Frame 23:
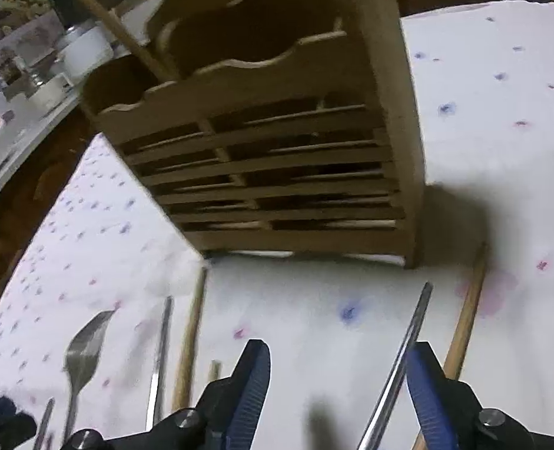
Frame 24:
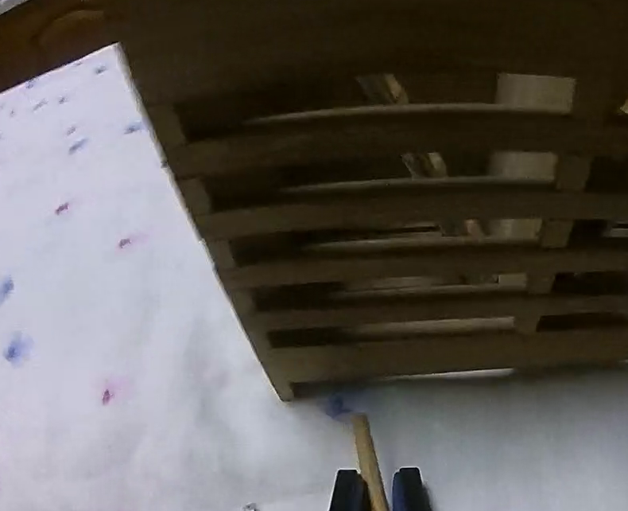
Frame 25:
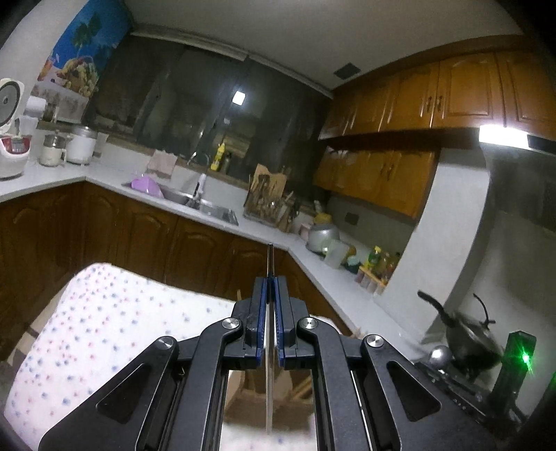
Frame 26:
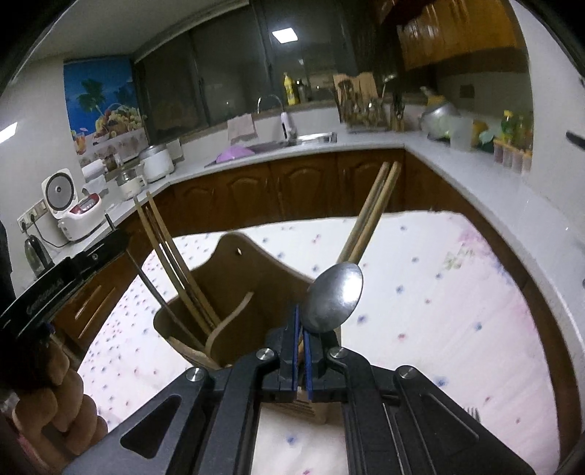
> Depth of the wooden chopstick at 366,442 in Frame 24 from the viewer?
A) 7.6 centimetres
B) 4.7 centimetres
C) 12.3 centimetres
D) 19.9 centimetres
C)
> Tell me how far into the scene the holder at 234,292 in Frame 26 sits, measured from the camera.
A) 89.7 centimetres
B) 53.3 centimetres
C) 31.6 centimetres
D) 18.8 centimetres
D)
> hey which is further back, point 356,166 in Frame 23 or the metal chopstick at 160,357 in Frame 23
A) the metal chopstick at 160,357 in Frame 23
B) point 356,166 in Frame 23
A)
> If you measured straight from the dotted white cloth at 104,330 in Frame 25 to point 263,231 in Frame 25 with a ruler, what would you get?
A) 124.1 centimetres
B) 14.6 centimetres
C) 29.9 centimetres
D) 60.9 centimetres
A)
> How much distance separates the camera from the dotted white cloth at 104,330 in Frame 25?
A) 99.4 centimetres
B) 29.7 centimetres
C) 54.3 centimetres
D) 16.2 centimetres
B)
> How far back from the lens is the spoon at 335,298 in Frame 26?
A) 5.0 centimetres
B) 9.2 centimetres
B)
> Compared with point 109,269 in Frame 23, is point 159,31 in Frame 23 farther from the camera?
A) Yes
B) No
B)
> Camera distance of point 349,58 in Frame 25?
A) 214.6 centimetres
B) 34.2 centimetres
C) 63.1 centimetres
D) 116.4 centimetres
D)
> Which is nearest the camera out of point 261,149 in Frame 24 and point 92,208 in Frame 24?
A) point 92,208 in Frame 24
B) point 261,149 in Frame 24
B)
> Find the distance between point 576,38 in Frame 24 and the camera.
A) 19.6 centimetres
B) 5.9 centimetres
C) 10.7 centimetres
B)
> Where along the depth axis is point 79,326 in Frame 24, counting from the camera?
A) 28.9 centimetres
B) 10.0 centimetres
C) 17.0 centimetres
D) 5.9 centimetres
C)
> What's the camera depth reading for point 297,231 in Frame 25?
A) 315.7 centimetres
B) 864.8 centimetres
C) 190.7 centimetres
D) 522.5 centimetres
C)
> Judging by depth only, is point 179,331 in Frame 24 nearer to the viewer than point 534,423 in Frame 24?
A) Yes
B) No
B)
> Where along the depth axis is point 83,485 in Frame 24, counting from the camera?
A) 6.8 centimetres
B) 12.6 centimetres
B)
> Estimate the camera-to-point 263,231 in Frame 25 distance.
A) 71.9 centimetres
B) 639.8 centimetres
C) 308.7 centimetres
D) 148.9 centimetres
D)
